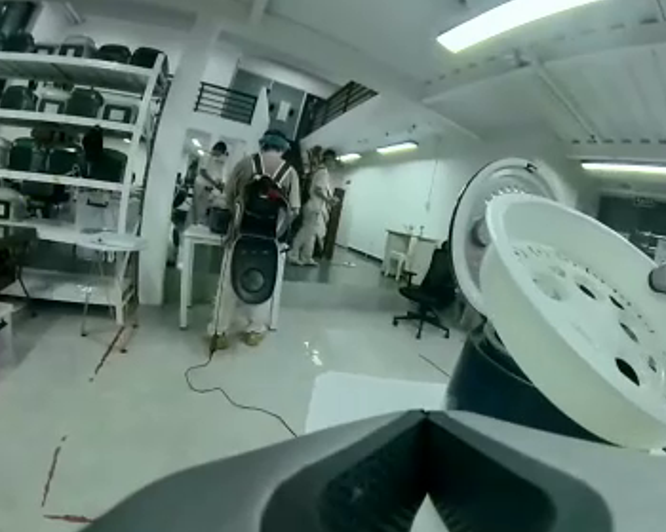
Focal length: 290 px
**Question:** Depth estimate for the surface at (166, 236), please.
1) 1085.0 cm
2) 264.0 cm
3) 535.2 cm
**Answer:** 2

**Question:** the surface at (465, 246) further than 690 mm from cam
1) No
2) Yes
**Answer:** 1

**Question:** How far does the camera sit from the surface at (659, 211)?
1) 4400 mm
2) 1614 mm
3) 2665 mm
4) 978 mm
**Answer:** 3

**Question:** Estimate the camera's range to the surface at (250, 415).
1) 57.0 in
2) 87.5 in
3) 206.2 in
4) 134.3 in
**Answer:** 1

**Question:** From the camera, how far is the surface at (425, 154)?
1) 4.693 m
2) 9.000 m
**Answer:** 1

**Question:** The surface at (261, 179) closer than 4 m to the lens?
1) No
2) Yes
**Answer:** 2

